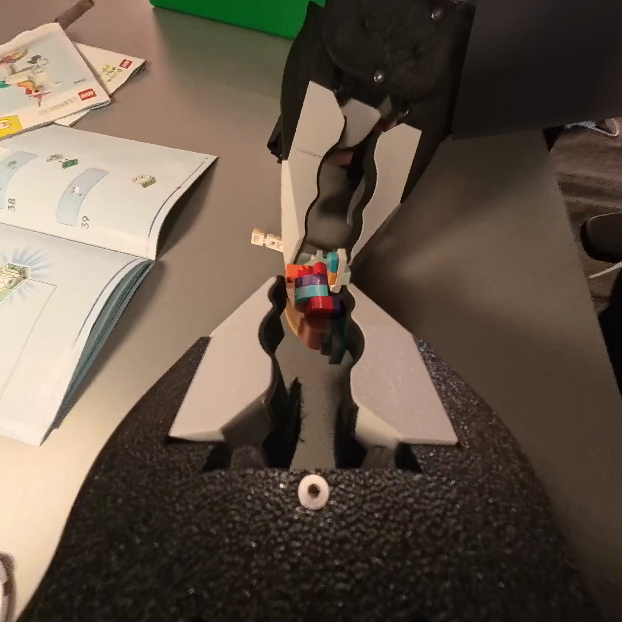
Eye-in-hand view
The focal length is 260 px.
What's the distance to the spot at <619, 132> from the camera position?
Roughly 1482 millimeters from the viewpoint.

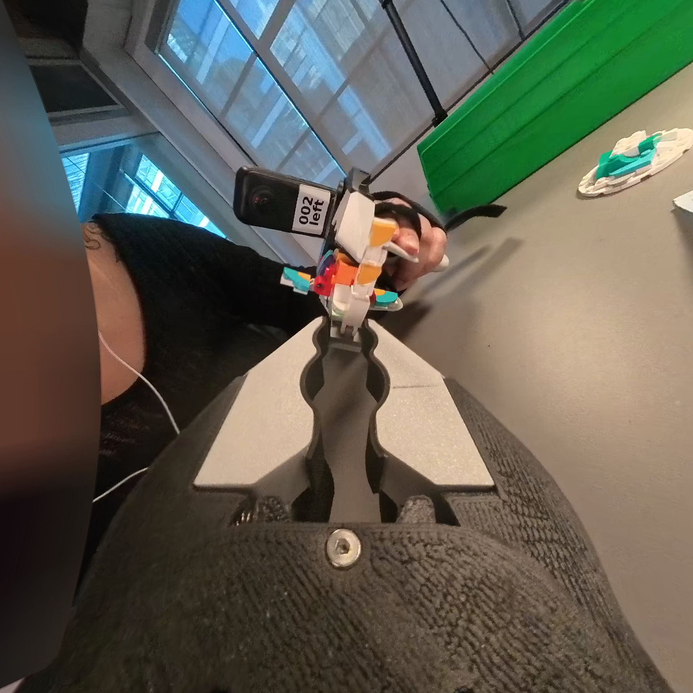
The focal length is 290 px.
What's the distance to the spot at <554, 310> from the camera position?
Roughly 178 millimeters from the viewpoint.

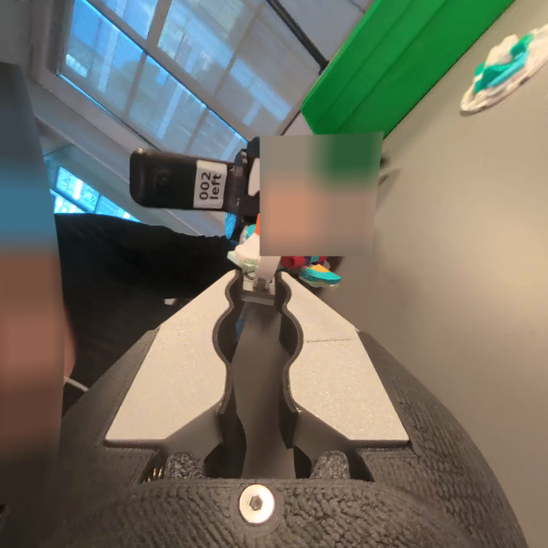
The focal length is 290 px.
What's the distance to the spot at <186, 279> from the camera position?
Roughly 413 millimeters from the viewpoint.

